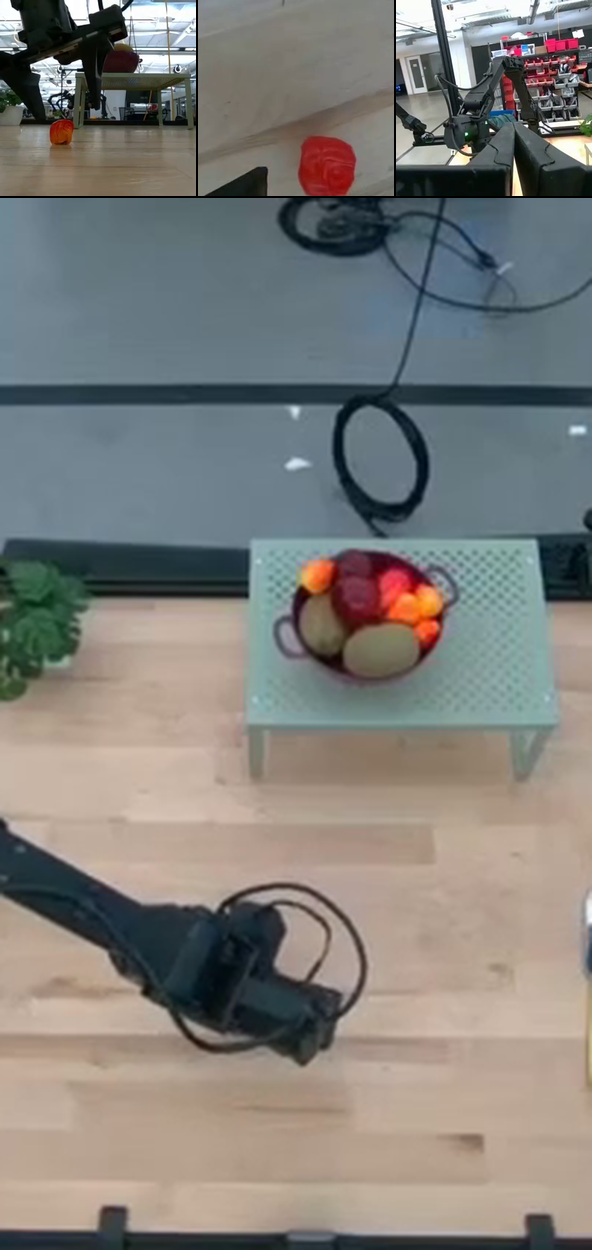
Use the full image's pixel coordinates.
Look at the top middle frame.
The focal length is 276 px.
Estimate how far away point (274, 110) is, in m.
0.129
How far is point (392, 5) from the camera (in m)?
0.130
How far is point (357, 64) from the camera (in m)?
0.133
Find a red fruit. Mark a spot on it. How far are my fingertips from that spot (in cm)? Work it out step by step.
Where the fingertips would meet: at (352, 175), depth: about 11.0 cm
Red fruit: at (327, 169), depth: about 11.4 cm
Forward = object depth - fingertip depth = 11.4 - 11.0 = 0.4 cm
Right of the fingertips: about -1.0 cm
Down from the fingertips: about -0.2 cm
Total distance = sqrt(forward^2 + right^2 + down^2) = sqrt(0.4^2 + (-1.0)^2 + (-0.2)^2) = 1.1 cm
